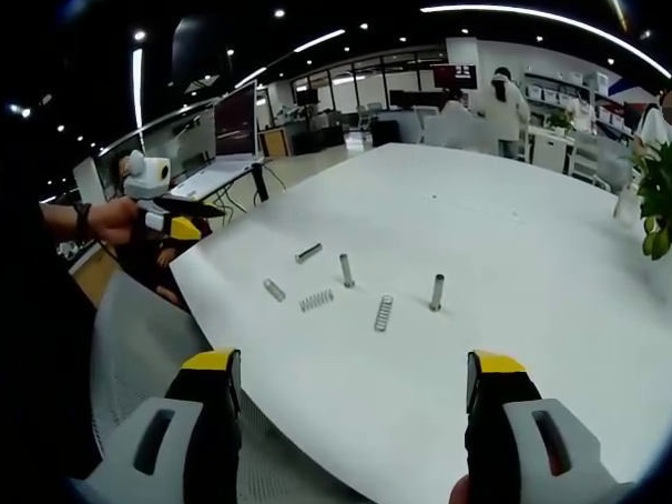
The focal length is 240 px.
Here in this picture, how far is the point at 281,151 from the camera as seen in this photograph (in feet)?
16.11

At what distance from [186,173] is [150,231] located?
6.11 metres

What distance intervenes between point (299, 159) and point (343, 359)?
4.86m

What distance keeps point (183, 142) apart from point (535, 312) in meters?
6.79

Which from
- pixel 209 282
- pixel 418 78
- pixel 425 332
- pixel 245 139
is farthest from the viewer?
pixel 418 78

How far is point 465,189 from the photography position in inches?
22.86

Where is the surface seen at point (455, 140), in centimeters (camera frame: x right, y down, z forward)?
(65.8, -62.8, 108.6)

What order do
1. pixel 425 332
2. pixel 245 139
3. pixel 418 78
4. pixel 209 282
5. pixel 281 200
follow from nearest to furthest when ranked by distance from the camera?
pixel 425 332 → pixel 209 282 → pixel 245 139 → pixel 281 200 → pixel 418 78

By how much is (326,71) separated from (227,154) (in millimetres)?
6033

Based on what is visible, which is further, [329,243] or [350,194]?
[350,194]

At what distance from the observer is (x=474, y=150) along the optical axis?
1.06 m

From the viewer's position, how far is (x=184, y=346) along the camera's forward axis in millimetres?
302

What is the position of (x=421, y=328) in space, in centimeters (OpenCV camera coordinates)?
(11.0, 9.8, 27.7)

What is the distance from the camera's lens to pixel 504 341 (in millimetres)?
224

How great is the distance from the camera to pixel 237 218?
0.68 metres

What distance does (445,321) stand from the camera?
0.28 meters

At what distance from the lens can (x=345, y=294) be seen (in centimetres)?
35.1

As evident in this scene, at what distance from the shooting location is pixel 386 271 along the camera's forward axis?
1.230 ft

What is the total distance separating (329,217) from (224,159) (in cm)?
50.1

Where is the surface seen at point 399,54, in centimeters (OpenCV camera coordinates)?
(149.1, -490.1, 414.2)

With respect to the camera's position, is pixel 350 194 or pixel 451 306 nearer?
pixel 451 306

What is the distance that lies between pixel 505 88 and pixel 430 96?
11.125 feet

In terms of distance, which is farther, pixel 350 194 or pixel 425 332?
pixel 350 194
